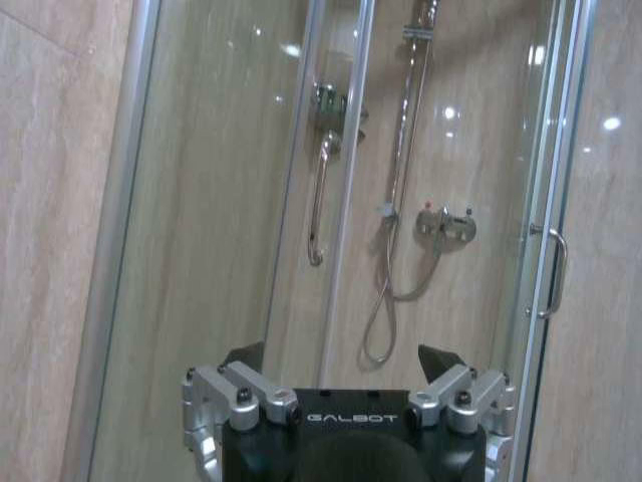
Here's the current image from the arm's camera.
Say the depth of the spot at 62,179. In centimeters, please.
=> 57.2 centimeters
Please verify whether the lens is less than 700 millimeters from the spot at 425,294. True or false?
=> false
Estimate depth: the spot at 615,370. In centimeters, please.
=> 102.1 centimeters
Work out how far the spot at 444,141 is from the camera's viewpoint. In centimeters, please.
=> 125.5 centimeters
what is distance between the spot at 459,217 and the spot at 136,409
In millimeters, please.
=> 1067 millimeters
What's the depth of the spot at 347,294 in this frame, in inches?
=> 52.3 inches
